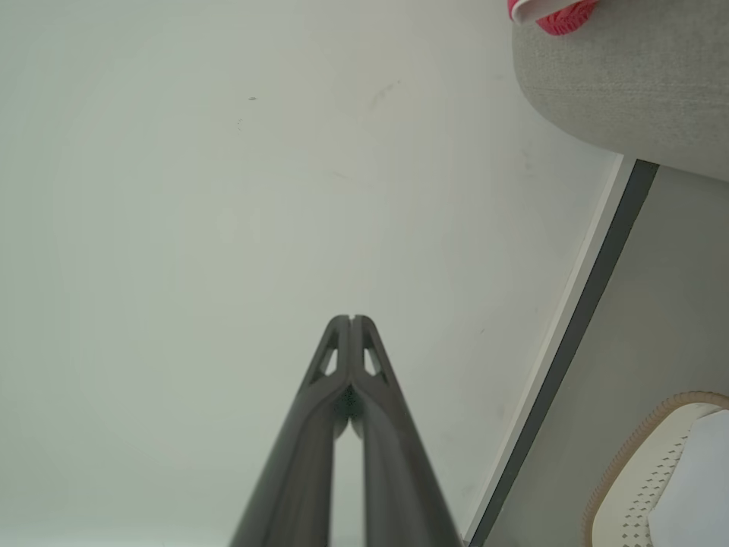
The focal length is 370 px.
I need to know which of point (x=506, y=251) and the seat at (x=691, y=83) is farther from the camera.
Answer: Point (x=506, y=251)
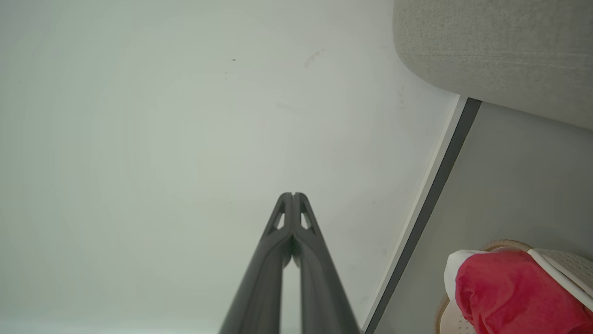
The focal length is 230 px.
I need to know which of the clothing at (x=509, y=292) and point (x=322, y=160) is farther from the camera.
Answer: Point (x=322, y=160)
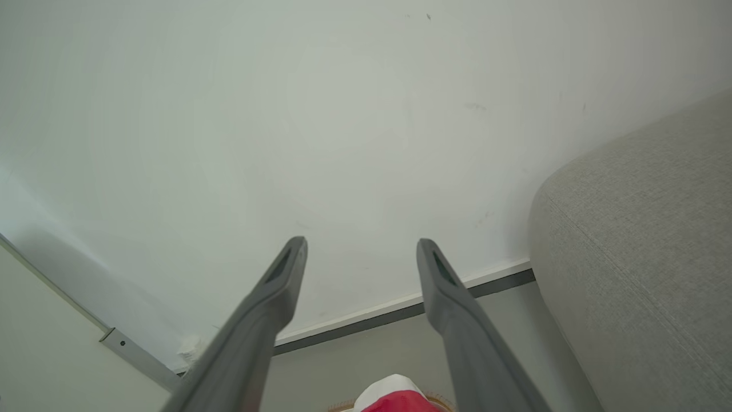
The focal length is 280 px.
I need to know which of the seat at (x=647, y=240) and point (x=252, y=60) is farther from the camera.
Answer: Point (x=252, y=60)
